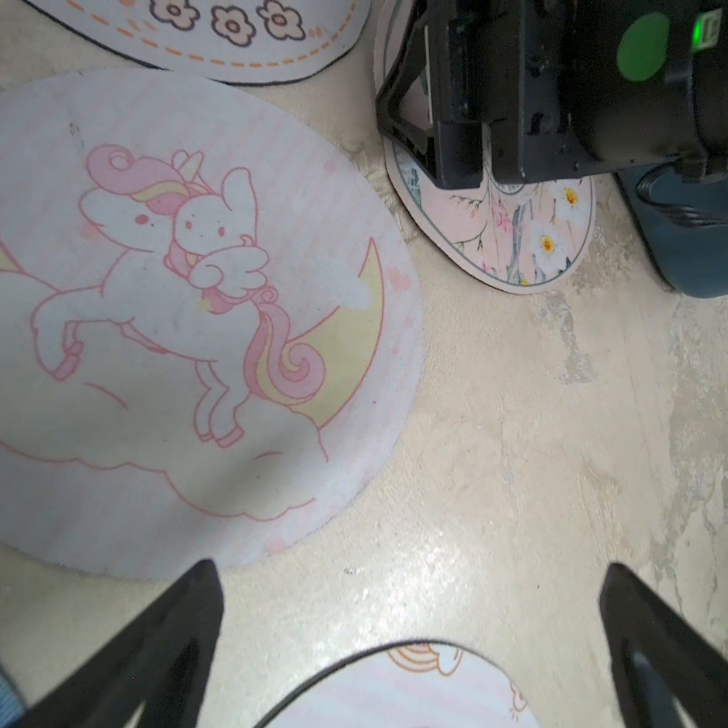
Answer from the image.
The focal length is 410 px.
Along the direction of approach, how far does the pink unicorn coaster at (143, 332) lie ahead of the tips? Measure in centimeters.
roughly 6.6 cm
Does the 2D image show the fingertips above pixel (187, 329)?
no
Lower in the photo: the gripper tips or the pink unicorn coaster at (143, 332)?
the gripper tips
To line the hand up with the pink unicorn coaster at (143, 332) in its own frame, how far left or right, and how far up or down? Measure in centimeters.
9.5 cm left and 3.1 cm up
